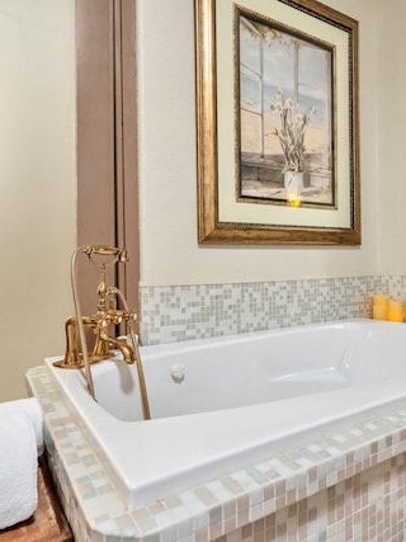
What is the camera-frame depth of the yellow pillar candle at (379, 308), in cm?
209.4
